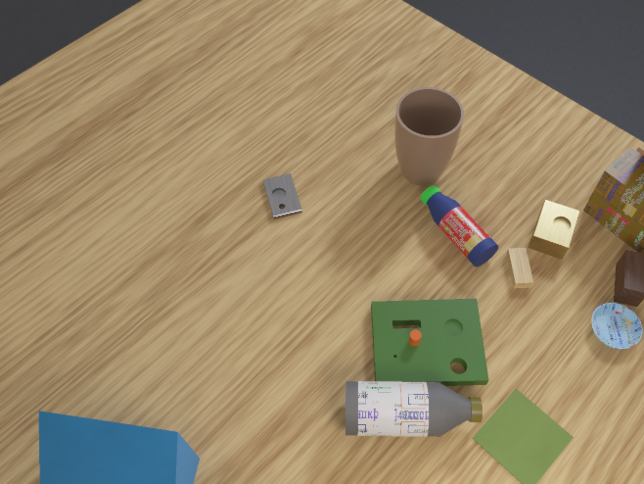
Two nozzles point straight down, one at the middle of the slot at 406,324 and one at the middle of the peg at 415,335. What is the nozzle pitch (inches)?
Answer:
1 inch.
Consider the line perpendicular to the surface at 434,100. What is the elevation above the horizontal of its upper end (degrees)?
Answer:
1 deg.
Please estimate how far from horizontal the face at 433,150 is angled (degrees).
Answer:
89 deg.
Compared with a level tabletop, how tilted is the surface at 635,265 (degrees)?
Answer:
0 deg.
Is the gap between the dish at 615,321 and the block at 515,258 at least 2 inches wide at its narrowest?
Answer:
Yes.
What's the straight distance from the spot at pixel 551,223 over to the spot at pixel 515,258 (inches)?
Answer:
3 inches.
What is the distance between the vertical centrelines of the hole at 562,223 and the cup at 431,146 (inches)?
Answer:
9 inches.
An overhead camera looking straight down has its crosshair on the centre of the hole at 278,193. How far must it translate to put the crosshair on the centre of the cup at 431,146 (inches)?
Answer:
9 inches.
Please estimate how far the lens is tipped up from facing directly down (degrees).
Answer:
31 deg.
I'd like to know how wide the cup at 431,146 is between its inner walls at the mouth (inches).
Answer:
3 inches.
